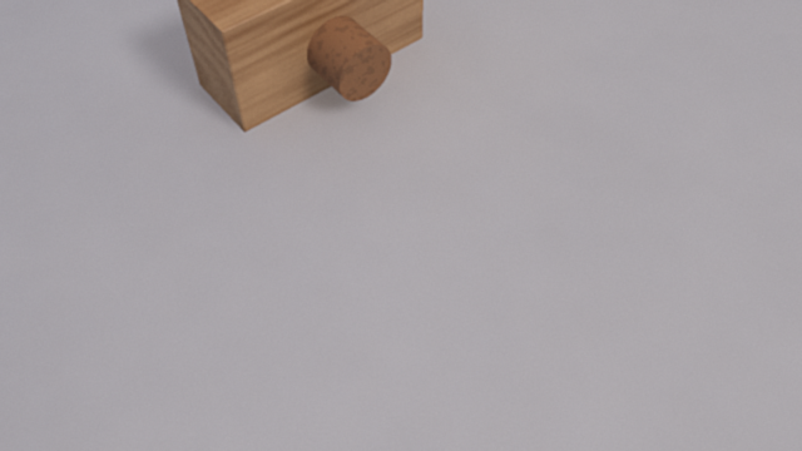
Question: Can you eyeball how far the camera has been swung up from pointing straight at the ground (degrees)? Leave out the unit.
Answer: 37

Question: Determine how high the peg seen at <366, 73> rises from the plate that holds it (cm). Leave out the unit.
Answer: 1.7

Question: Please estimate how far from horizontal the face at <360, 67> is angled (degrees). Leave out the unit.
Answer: 90

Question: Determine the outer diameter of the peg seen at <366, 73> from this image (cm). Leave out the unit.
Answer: 2.0

